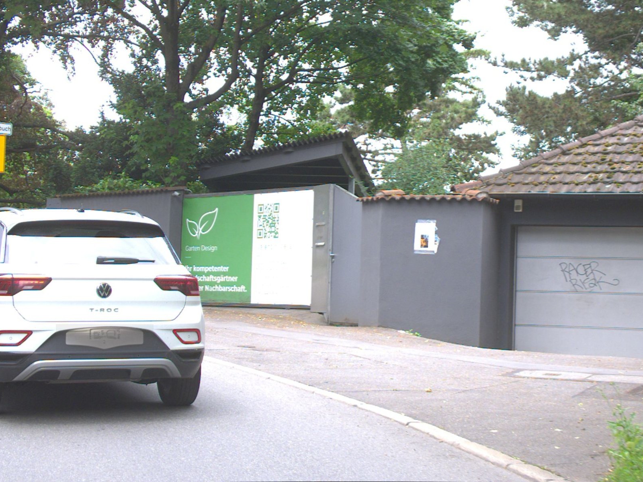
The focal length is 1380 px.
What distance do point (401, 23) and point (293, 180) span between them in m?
3.59

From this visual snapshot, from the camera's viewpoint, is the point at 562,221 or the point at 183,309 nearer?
the point at 183,309

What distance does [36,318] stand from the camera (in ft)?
31.1

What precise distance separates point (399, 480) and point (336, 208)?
13828 mm

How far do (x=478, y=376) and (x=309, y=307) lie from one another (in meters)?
8.45

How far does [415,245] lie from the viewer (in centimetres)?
1962

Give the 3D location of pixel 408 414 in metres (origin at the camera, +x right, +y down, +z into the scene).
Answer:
(0.68, 1.34, 10.70)

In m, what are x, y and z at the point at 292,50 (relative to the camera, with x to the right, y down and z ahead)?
(-0.59, -3.94, 28.64)

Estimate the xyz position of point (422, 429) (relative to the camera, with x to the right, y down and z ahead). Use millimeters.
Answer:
(714, 1322, 9714)

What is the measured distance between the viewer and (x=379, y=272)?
2003cm

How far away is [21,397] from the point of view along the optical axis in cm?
991

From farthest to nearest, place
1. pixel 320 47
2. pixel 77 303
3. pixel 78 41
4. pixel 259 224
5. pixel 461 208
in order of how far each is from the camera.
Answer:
pixel 78 41
pixel 320 47
pixel 259 224
pixel 461 208
pixel 77 303

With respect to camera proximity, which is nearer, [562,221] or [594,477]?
[594,477]

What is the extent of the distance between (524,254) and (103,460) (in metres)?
12.5

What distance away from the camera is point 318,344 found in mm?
16887

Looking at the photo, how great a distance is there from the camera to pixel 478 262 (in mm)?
19251

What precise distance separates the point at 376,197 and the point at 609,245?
4.76 meters

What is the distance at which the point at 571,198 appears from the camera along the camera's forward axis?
63.4 ft

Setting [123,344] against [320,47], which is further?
[320,47]

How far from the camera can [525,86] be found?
100 feet

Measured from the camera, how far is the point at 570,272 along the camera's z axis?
2006cm

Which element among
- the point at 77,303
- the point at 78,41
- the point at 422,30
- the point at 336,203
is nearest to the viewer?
the point at 77,303

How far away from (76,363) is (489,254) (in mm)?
10516
